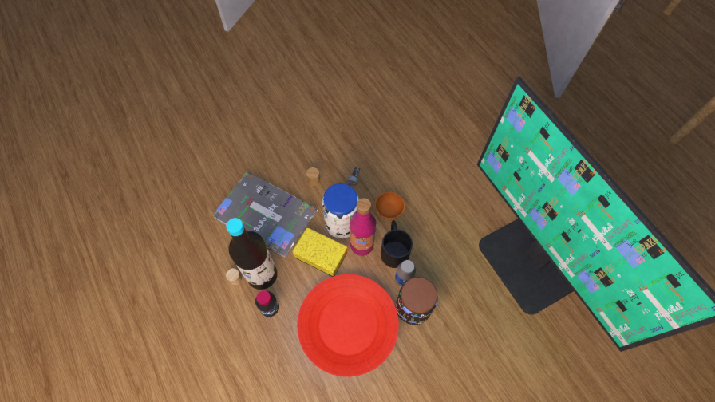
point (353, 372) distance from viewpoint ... 40.5 inches.
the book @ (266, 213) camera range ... 47.4 inches.
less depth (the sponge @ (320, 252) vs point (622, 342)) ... Point (622, 342).
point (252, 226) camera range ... 46.7 inches.
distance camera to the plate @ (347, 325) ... 43.0 inches.
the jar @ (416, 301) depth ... 39.6 inches.
